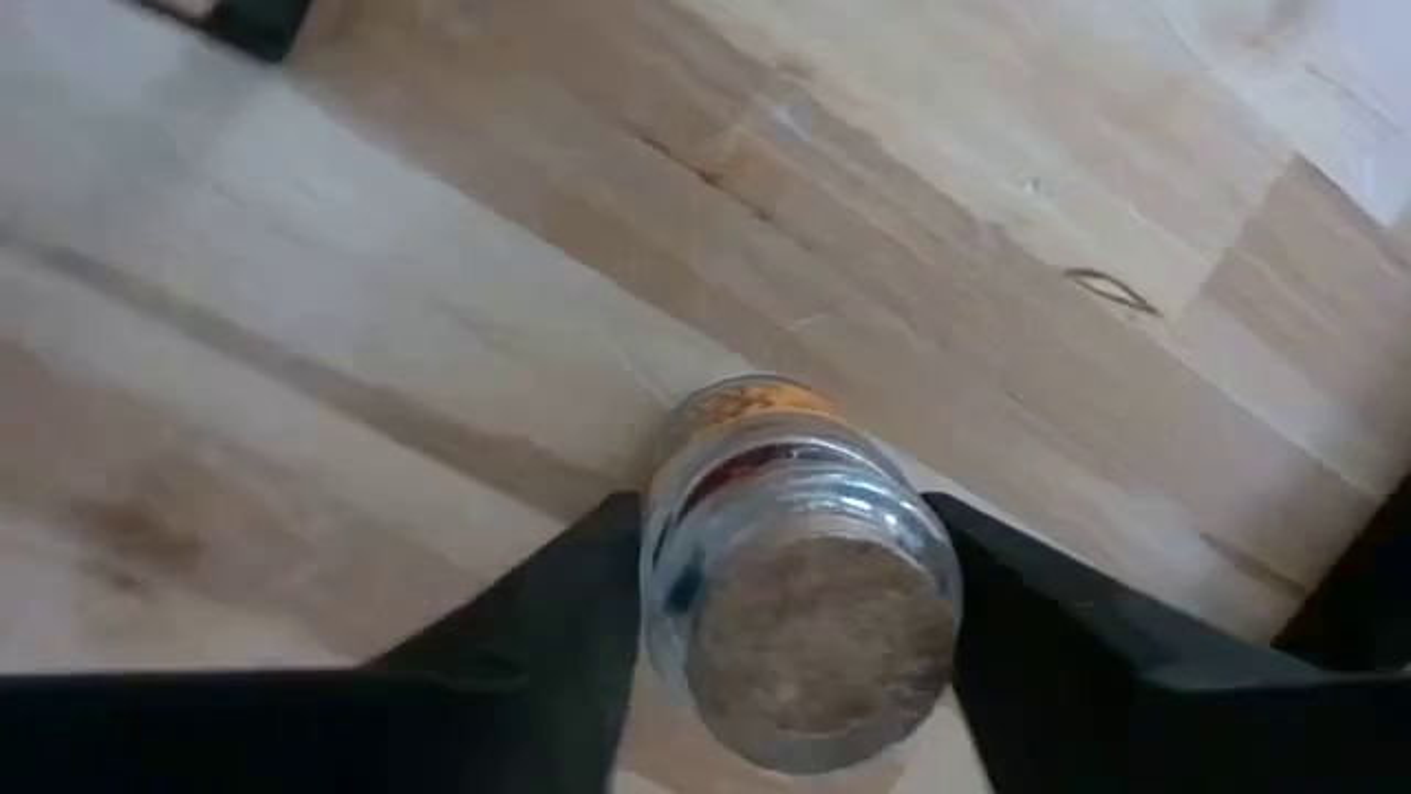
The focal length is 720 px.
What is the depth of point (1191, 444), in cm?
14.9
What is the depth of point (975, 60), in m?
0.123
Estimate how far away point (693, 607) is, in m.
0.078
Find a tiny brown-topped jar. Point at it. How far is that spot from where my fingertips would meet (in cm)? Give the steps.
Where the fingertips would meet: at (789, 522), depth ≈ 10.9 cm
Tiny brown-topped jar: at (805, 596), depth ≈ 7.8 cm
Ahead = object depth - fingertip depth = 7.8 - 10.9 = -3.1 cm
Right of the fingertips ≈ -0.1 cm
Down from the fingertips ≈ 0.3 cm
Total distance = √(ahead² + right² + down²) = √((-3.1)² + (-0.1)² + 0.3²) = 3.1 cm
